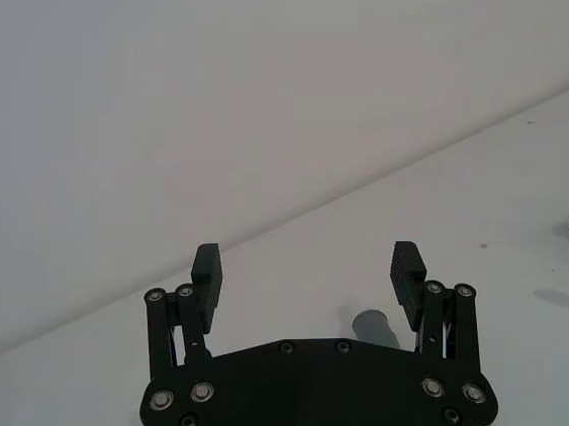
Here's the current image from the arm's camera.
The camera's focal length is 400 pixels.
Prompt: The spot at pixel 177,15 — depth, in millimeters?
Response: ~291 millimeters

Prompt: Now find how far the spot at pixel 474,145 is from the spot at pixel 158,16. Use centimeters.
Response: ~40.6 centimeters

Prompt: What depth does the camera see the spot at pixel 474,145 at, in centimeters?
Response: ~50.6 centimeters

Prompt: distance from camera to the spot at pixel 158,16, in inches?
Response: ~11.2 inches

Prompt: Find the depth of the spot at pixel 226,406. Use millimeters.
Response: ~96 millimeters

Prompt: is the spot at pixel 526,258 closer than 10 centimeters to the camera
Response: no

